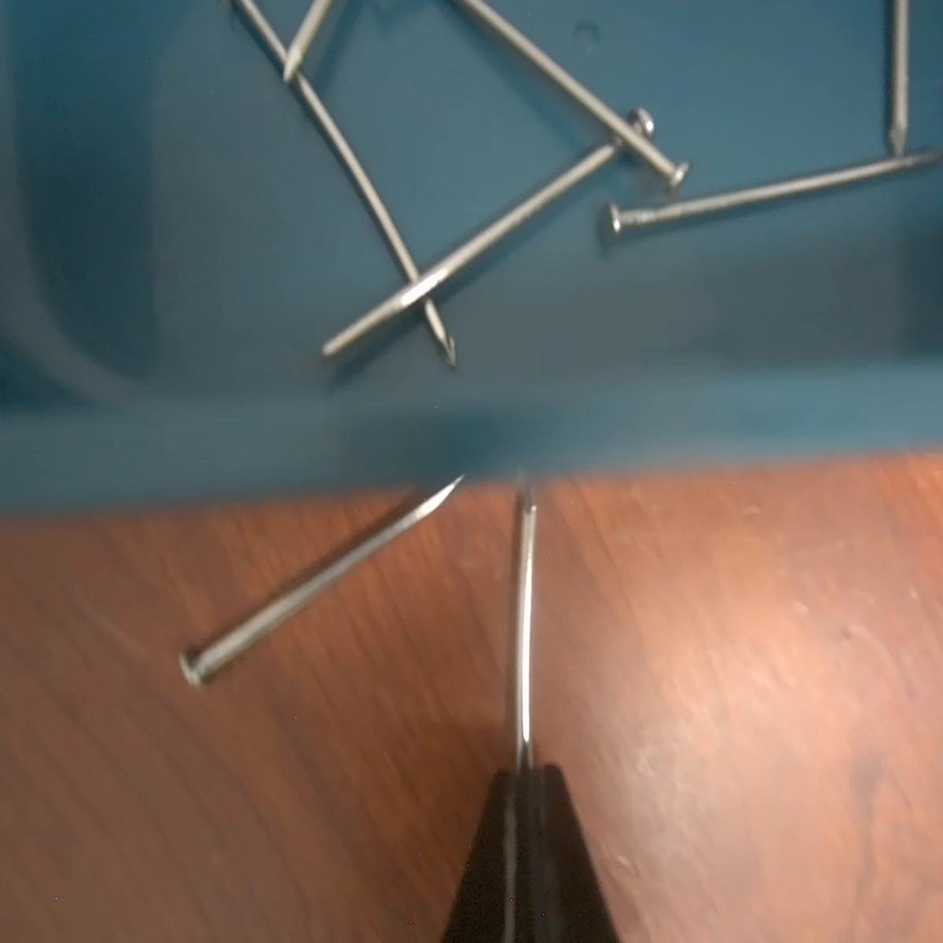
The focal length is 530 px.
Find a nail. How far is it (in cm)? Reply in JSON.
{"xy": [607, 152], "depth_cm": 9.9}
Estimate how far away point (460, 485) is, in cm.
10.0
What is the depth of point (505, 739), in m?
0.099
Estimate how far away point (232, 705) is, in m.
0.095
